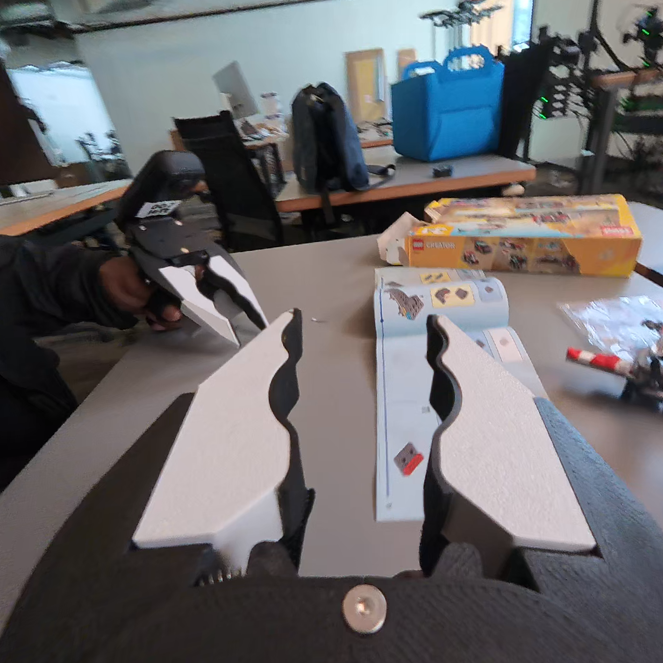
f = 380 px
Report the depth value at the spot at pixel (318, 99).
Estimated at 96.9 centimeters.
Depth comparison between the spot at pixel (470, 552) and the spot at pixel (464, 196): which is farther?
That's the spot at pixel (464, 196).
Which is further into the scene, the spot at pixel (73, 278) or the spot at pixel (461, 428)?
That's the spot at pixel (73, 278).
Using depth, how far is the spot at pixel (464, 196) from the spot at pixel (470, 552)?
123.6 centimeters
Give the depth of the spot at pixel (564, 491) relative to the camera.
It's roughly 6.6 centimeters from the lens.
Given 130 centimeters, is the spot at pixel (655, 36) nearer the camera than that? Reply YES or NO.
NO
